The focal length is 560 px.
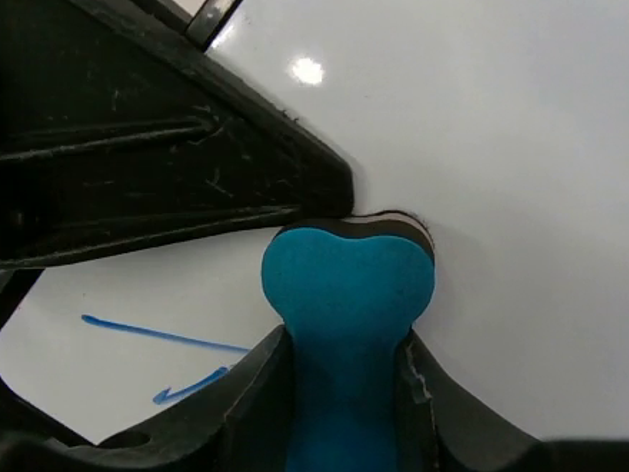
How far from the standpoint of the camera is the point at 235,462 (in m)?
0.074

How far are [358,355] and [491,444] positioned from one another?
0.055 m

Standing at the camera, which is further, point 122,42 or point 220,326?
point 220,326

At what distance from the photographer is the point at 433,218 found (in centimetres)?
13.9

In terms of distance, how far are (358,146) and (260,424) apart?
70 mm

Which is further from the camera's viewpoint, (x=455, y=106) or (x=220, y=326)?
(x=220, y=326)

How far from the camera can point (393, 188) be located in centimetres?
13.7

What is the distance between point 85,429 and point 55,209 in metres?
0.078

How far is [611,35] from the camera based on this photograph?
0.122m

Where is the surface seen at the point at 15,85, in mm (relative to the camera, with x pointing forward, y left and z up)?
(122, 60, 30)

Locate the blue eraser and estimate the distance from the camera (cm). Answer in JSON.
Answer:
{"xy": [346, 278], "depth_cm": 11.8}

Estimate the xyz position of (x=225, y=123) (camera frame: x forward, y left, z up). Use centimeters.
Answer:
(12.3, 1.9, 2.4)

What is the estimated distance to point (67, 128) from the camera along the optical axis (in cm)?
12.5

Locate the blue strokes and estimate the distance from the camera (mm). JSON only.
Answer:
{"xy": [146, 335], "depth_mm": 159}

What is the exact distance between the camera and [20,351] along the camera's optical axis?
16.4cm

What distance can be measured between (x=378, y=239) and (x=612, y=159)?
0.210 feet

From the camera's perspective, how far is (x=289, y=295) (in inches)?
4.78

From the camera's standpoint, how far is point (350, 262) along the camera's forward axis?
11.7 centimetres

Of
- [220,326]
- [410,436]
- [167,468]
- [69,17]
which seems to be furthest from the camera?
[220,326]
